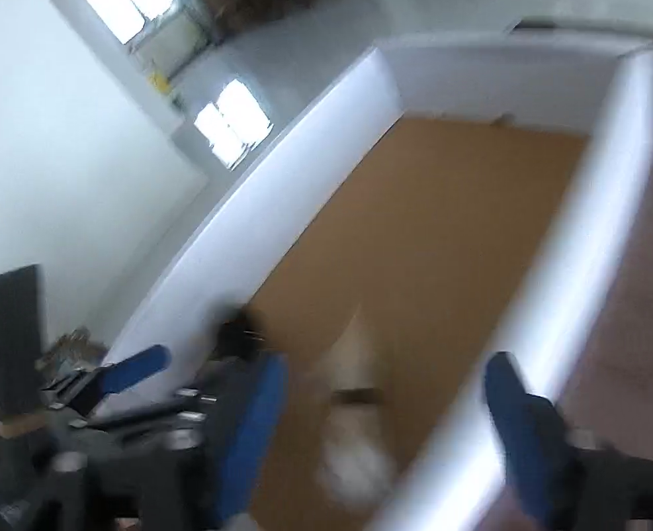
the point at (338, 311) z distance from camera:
35.8 cm
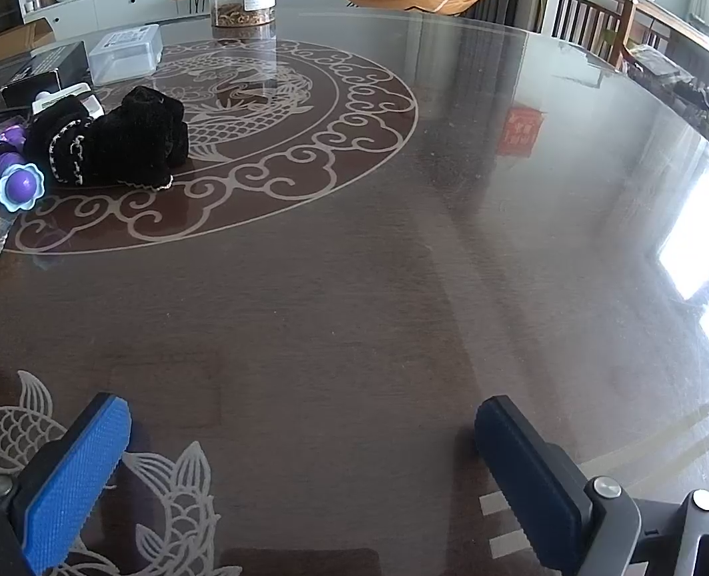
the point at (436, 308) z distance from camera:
15.1 cm
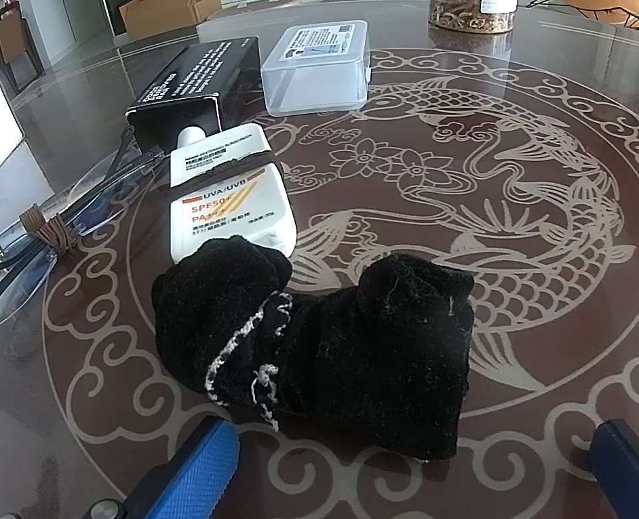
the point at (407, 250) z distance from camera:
15.8 cm
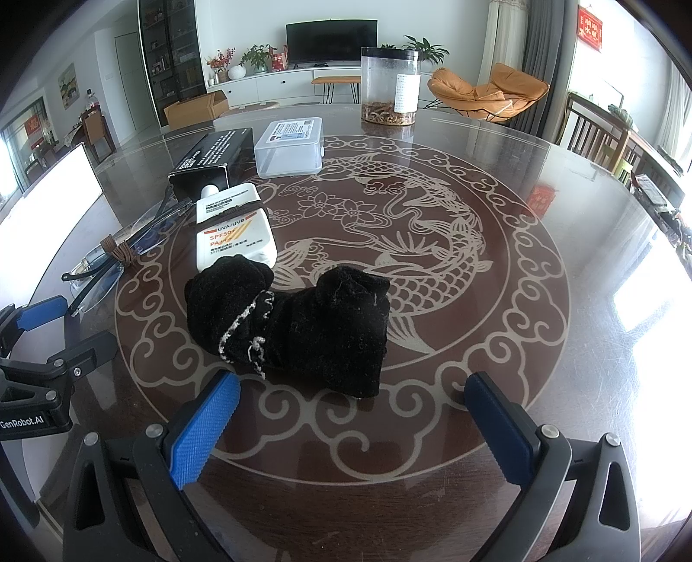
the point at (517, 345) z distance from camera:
12.6 cm
